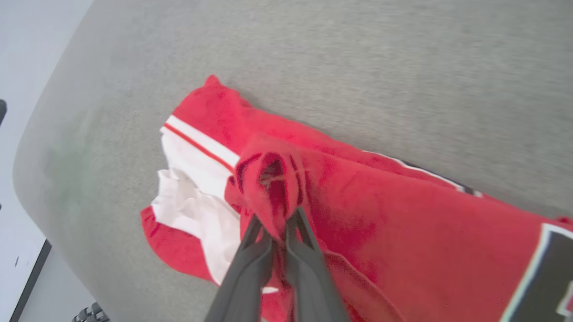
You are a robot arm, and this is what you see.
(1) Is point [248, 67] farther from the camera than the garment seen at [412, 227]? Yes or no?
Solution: Yes
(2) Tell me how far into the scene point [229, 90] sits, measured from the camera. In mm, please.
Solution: About 203 mm
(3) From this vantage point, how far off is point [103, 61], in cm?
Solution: About 35.1 cm
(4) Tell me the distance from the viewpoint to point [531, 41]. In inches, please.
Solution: About 6.3 in
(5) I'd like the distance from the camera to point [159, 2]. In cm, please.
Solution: About 34.7 cm
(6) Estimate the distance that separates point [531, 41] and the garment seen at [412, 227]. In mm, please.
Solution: About 145 mm
